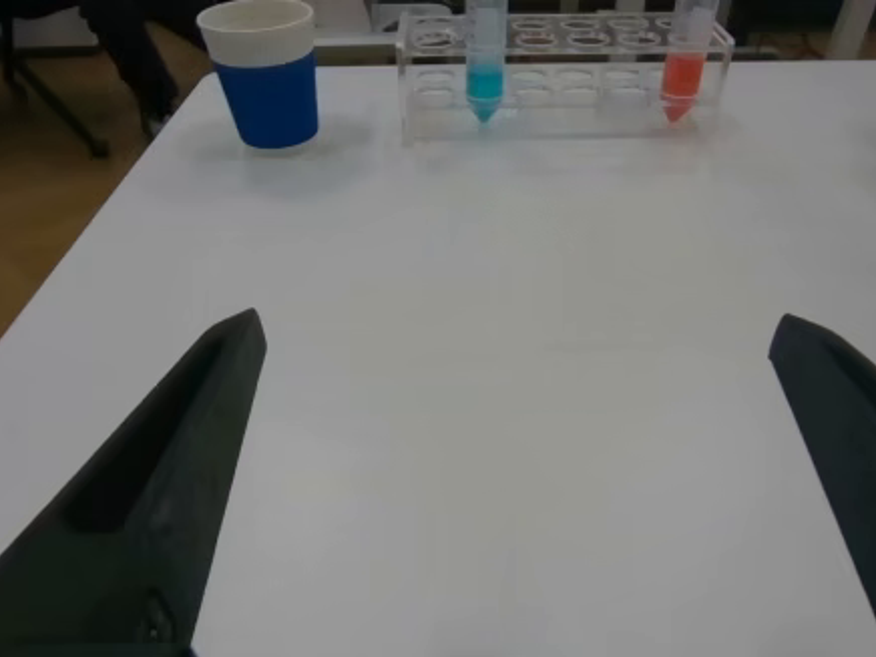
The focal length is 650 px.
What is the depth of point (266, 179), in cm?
46.1
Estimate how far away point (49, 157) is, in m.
2.075
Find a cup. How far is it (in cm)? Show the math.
Pixel: (258, 31)
Endpoints: (220, 77), (315, 72)
Size in the image = √((315 − 220)² + (77 − 72)²) = 95 px
True size ≈ 6.4 cm
Depth = focal length × true size / size in the image = 650 × 6.4 / 95 = 43.8 cm
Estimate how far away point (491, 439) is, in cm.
29.1
